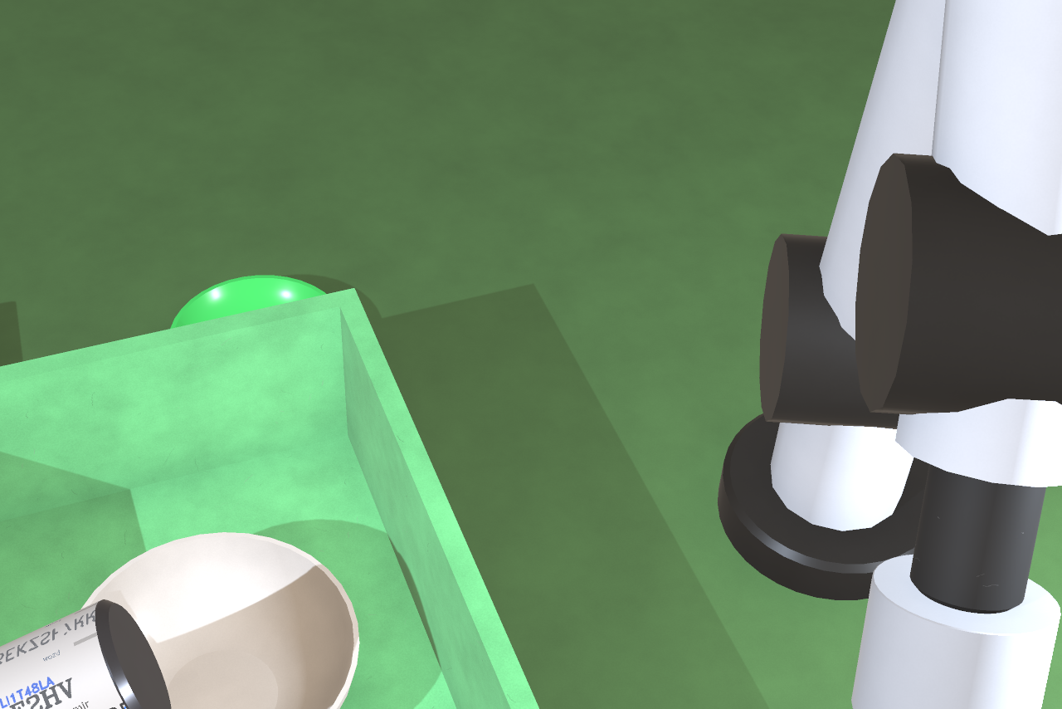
Input: Of the two, the spot at 929,693 and the spot at 862,506, which is closest to the camera?
Output: The spot at 929,693.
Input: how far behind the spot at 175,677, depth-wise, is the spot at 104,202, in cm? A rough figure will do.
Output: ~30 cm.
Input: Compute the depth of the spot at 1048,379 in camera coordinates. (in cm) A rough figure will do.
Output: ~62 cm.
Input: how far away is the spot at 148,631 from the camera in this shot
(in cm) A rough figure will do.
Output: ~91 cm.
Input: From the spot at 937,179, how far is the spot at 929,693, in cm? A rough figure will do.
Output: ~22 cm.
Input: How far apart are the spot at 1048,379 and the spot at 175,677 in real space, point to point, in cm? A rough figure will do.
Output: ~53 cm.
Input: How far away from the viewer does the spot at 937,179 sit, in cm? A rough figure will do.
Output: ~62 cm.
Input: Find the distance between the spot at 862,506 and the spot at 148,631. (in cm) A rough figure will do.
Output: ~43 cm.
